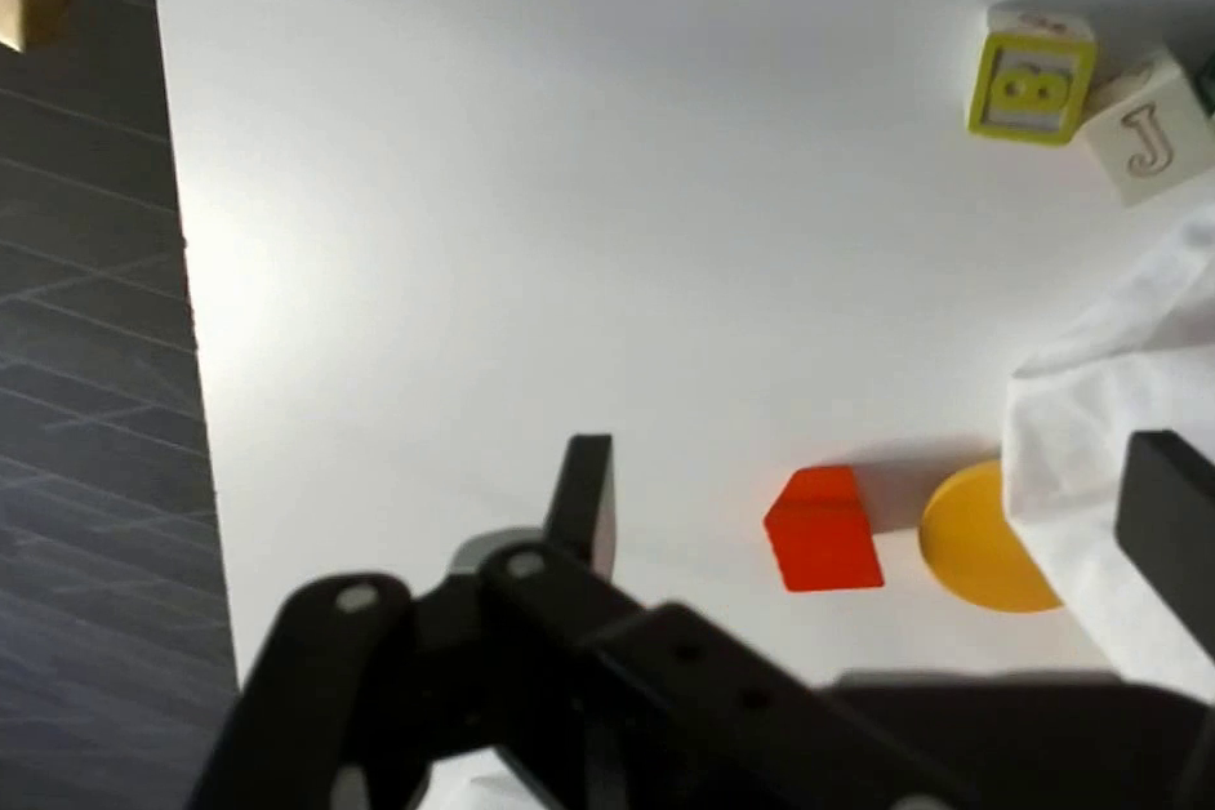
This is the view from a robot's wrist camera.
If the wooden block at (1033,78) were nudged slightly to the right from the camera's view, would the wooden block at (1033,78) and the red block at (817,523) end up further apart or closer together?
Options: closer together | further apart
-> further apart
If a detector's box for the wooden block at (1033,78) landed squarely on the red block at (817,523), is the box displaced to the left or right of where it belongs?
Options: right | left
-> left
